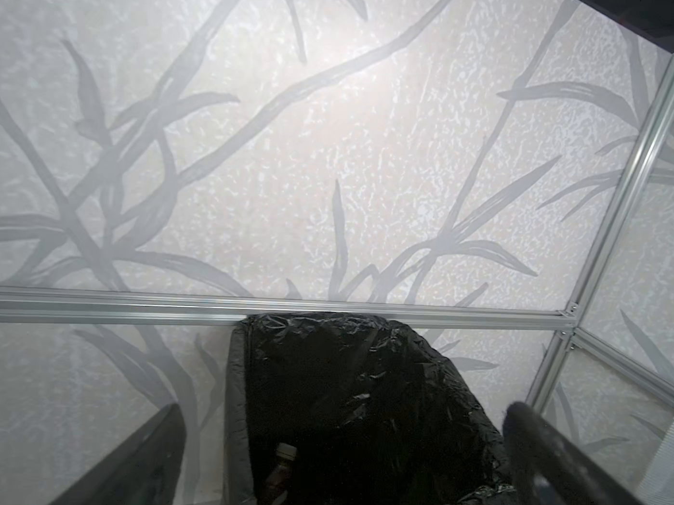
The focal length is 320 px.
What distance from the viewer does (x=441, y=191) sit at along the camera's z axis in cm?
56.7

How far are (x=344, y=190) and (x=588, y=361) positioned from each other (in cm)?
70.5

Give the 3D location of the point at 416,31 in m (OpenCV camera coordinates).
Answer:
(0.115, -0.300, 0.453)

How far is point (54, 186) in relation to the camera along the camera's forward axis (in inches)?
15.69

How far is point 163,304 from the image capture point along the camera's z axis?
0.466m

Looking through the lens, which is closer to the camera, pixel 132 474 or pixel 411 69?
pixel 132 474

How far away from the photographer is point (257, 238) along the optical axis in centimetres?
49.9

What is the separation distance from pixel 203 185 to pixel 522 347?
30.83 inches

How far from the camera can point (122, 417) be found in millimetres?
536

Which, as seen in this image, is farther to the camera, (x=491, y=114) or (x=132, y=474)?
(x=491, y=114)

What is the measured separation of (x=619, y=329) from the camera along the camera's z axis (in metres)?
0.699

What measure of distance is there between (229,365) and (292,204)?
0.226m

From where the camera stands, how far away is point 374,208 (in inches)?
21.28

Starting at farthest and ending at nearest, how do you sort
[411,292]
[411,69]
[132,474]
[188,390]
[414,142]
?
1. [411,292]
2. [188,390]
3. [414,142]
4. [411,69]
5. [132,474]

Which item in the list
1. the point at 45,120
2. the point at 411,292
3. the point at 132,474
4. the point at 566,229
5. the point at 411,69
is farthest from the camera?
the point at 566,229

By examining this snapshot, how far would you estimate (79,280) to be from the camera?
445 mm

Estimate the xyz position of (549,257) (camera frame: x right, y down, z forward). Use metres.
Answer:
(0.473, 0.009, 0.708)

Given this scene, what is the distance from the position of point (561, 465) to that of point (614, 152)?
2.702ft

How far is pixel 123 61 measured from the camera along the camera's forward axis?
0.374 meters

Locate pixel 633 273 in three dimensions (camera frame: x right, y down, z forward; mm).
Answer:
(632, 41, 676)

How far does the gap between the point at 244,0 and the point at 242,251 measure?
0.308 m

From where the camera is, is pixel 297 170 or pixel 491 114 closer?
pixel 297 170

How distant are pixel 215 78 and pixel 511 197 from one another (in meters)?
0.549
